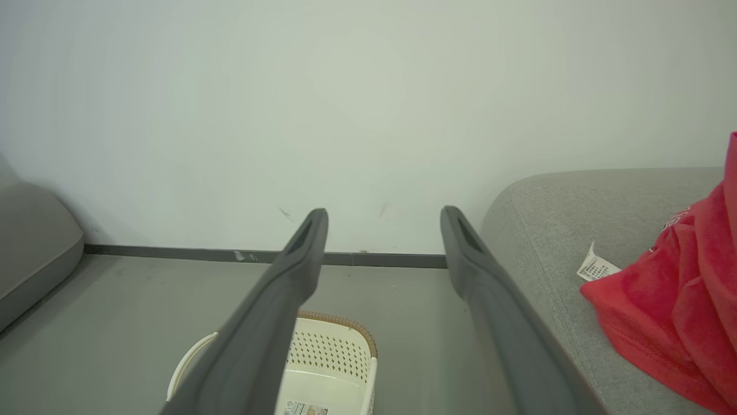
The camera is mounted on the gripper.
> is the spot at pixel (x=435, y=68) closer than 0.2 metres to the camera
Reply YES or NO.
NO
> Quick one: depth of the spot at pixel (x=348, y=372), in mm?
532 millimetres
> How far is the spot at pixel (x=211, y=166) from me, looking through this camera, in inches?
27.4 inches
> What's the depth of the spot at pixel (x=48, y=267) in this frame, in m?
0.799 metres
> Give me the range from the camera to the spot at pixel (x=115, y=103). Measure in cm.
64.6 centimetres
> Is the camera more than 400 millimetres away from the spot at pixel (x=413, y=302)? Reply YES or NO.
YES
